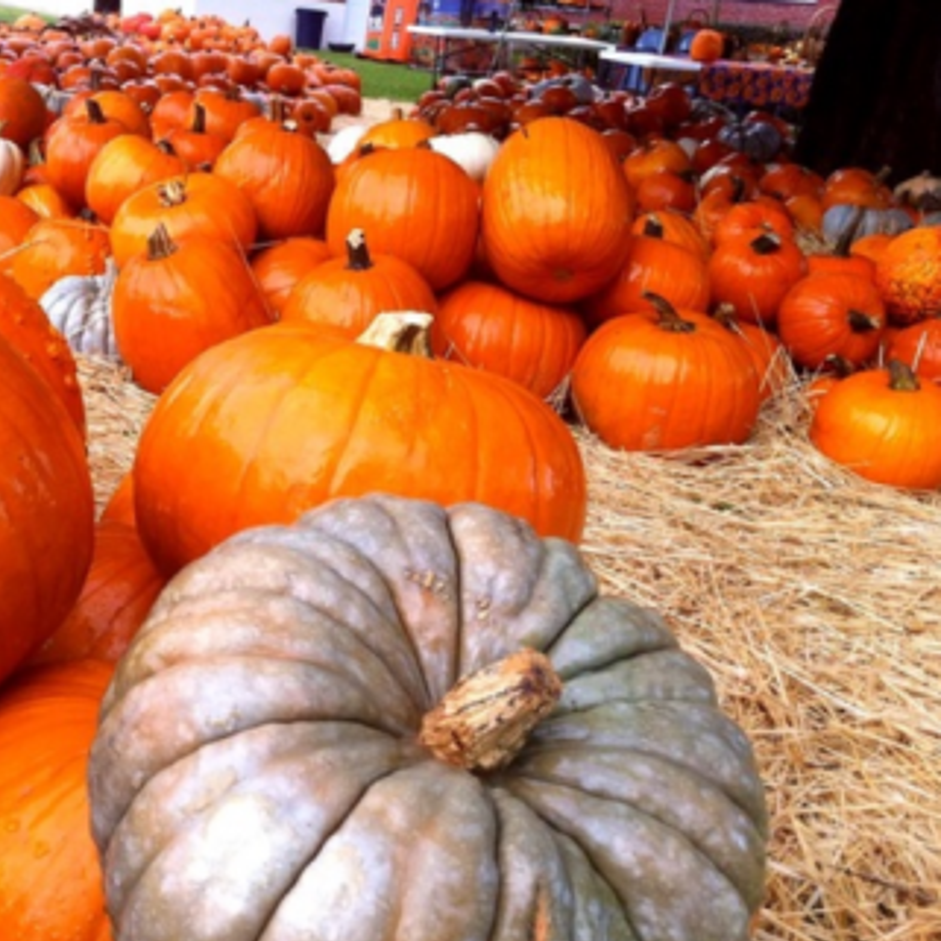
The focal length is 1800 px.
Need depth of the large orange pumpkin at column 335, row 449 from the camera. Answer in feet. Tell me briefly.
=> The camera is separated from the large orange pumpkin at column 335, row 449 by 4.1 ft.
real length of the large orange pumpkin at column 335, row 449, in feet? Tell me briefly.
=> Lengthwise, the large orange pumpkin at column 335, row 449 comes in at around 1.0 ft.
